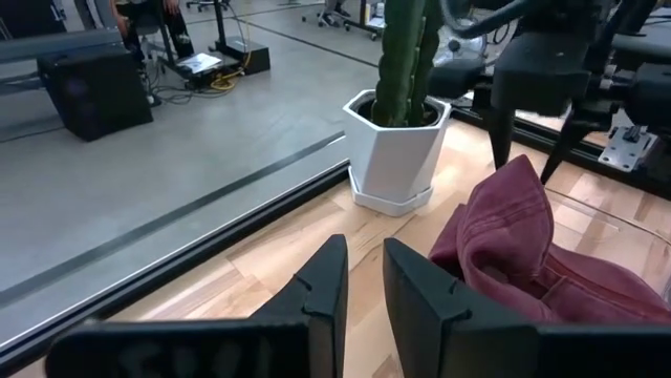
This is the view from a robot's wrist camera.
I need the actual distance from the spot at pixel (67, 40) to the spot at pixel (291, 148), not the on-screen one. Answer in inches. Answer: approximately 65.8 in
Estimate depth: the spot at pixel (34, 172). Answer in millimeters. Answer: approximately 2041 mm
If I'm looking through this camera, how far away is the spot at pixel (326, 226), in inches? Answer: approximately 19.1 in
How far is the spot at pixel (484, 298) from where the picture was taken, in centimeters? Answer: approximately 6.7 cm
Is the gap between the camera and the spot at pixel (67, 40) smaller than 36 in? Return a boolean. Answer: false
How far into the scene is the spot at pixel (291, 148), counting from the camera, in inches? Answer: approximately 94.0 in
